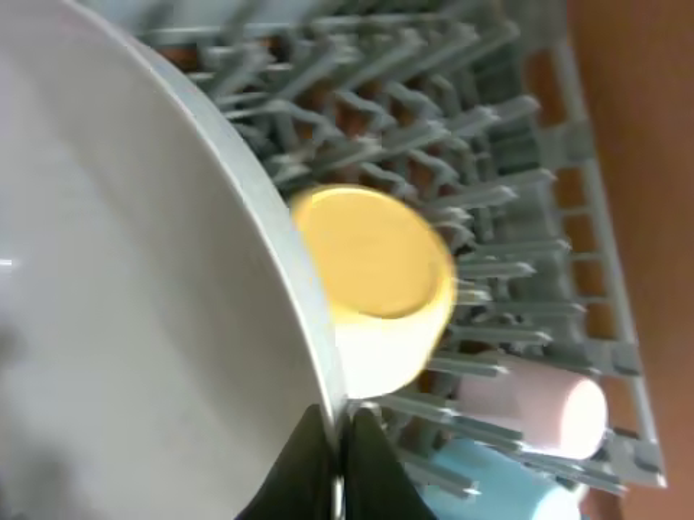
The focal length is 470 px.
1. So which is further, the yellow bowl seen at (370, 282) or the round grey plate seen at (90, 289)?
The yellow bowl
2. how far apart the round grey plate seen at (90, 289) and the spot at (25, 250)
2.9 centimetres
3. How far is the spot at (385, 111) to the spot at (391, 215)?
13.9 centimetres
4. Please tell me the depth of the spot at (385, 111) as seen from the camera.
36.7 centimetres
